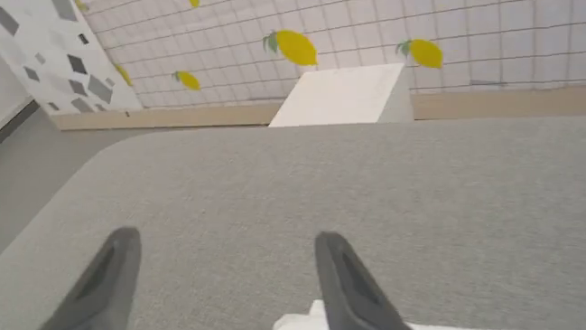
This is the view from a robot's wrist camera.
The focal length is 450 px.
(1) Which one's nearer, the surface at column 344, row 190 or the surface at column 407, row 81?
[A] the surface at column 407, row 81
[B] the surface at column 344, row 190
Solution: [B] the surface at column 344, row 190
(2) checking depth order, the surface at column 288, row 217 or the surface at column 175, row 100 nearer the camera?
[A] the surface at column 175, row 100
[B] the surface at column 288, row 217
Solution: [B] the surface at column 288, row 217
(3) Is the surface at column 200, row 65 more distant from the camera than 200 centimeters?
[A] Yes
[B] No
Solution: [B] No
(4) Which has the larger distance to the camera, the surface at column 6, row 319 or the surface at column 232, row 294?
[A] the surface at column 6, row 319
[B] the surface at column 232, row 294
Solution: [A] the surface at column 6, row 319
